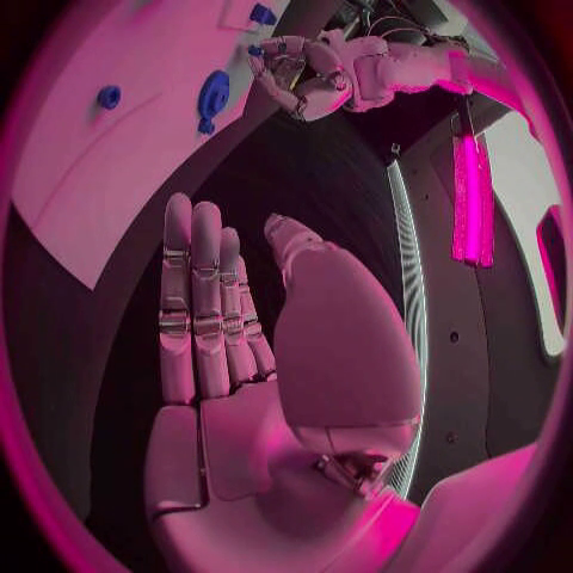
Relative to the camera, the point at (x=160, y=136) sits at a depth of 0.12 meters.
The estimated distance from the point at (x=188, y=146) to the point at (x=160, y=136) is 0.07 meters.
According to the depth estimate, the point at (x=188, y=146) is 0.18 meters from the camera.
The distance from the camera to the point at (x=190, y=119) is 0.15 meters.
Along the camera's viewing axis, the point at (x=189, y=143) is 0.18 meters out.
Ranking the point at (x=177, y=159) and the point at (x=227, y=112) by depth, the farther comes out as the point at (x=227, y=112).
